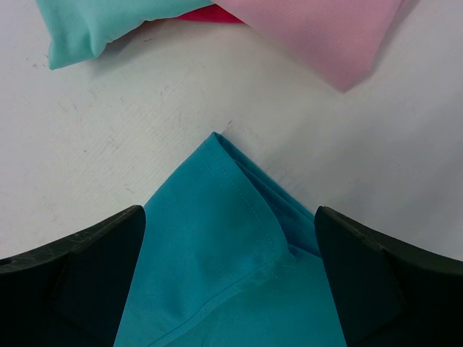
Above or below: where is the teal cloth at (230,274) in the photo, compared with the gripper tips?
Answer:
Below.
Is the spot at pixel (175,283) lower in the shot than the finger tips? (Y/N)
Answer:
Y.
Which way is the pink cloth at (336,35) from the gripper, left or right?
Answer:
Right.
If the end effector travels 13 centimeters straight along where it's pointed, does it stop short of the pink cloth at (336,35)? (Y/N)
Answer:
N.
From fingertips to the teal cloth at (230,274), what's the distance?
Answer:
About 2.9 inches.
